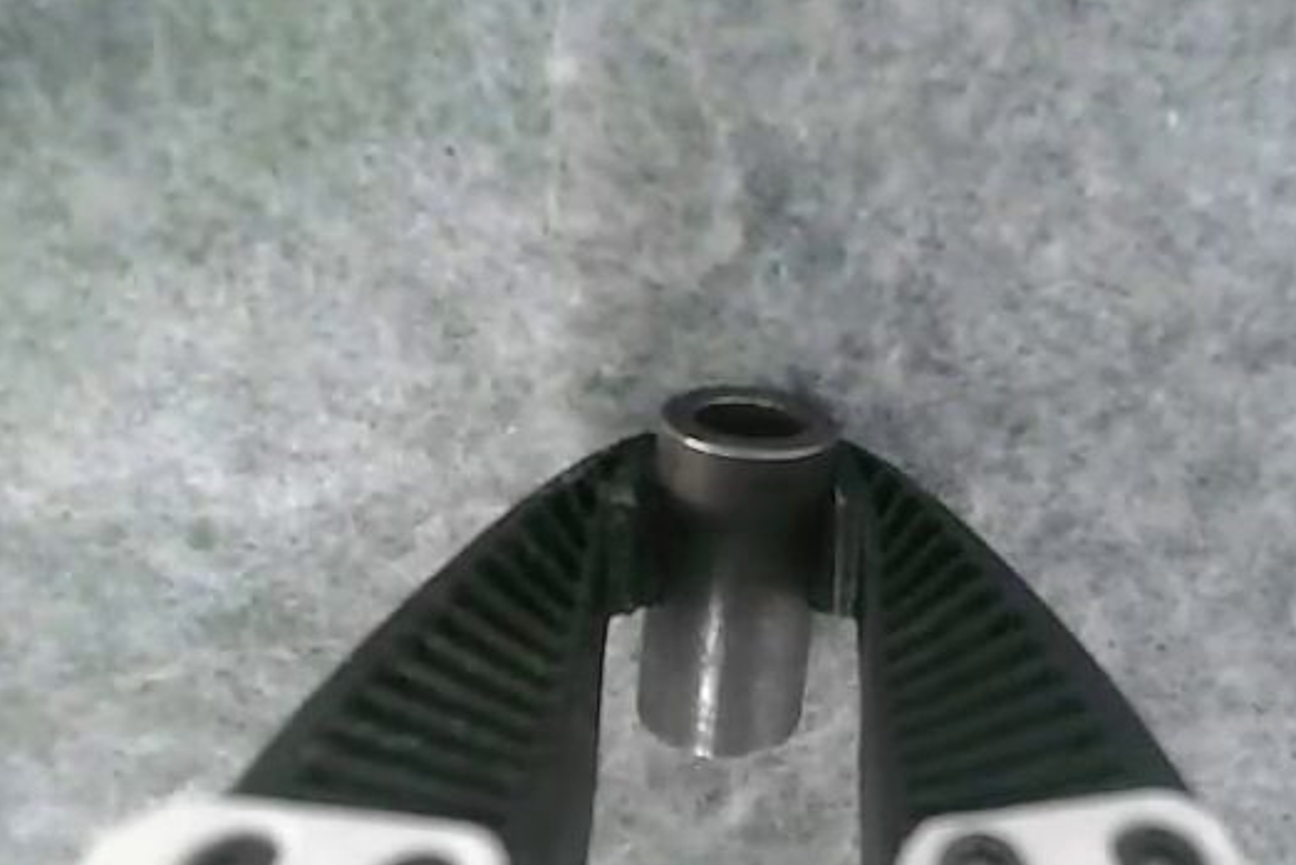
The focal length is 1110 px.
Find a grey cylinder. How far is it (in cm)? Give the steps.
Location: (742, 454)
Endpoints: (715, 753), (751, 391)
Apparent span = √((751 − 715)² + (753 − 391)²) = 364 px
True span ≈ 3.7 cm
Distance = focal length × true span / apparent span = 1110 × 3.7 / 364 = 11.3 cm
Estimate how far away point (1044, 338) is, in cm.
11.9
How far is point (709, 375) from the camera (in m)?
0.12
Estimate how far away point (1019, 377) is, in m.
0.12
